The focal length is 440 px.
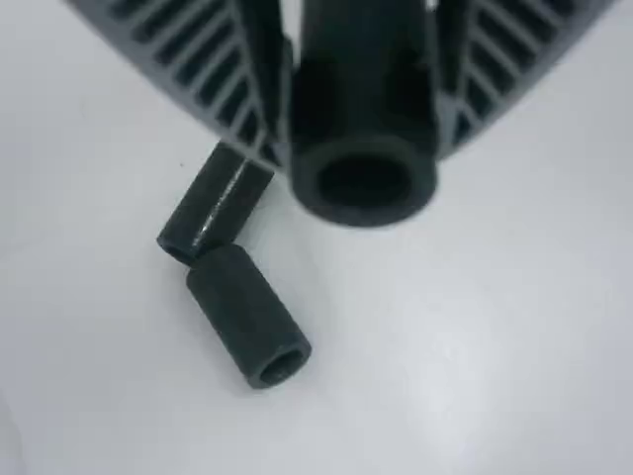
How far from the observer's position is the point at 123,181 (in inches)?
8.59

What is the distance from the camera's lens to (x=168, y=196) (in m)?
0.221

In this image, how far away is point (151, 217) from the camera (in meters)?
0.224

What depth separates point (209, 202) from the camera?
7.61 inches

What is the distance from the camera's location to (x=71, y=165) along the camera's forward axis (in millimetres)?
216

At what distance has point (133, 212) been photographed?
0.224 meters

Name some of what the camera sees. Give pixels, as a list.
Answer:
- black sleeve [362, 177]

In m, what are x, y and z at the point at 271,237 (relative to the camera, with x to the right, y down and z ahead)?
(-0.029, 0.000, 0.228)

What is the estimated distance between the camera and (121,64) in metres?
0.199

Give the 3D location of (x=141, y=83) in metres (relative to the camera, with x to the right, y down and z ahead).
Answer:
(-0.084, -0.070, 0.202)

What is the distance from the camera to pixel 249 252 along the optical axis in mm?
231
